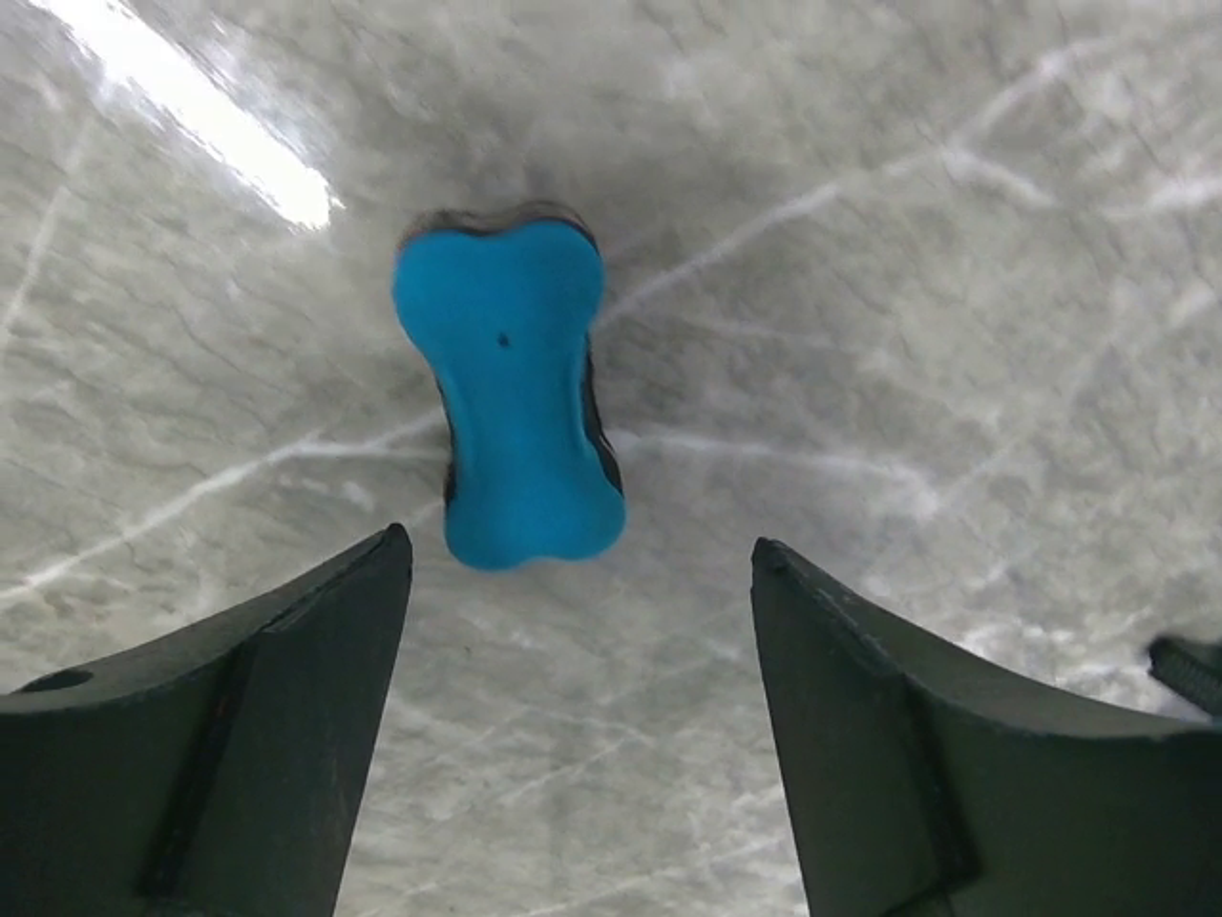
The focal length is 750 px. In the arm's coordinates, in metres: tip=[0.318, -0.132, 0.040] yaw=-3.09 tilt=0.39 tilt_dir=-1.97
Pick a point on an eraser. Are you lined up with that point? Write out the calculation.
Eraser: pixel (512, 392)
Where the gripper would land: (572, 525)
Offset right in the picture ≈ -0.011 m
Offset up in the picture ≈ 0.032 m
Picture right, in the arm's axes = (cos(yaw), sin(yaw)) = (cos(-3.09), sin(-3.09)) = (-0.999, -0.052)
Picture up, in the arm's axes = (-sin(yaw), cos(yaw)) = (0.052, -0.999)
Move = offset right × picture right + offset up × picture up = -0.011 × (-0.999, -0.052) + 0.032 × (0.052, -0.999) = (0.013, -0.031) m
New position = tip + move = (0.318, -0.132) + (0.013, -0.031) = (0.331, -0.163) m
Distance to move = √(0.013² + (-0.031)²) = 0.034 m
Lined up (within 0.02 m)? 0.034 ≥ 0.02, so no
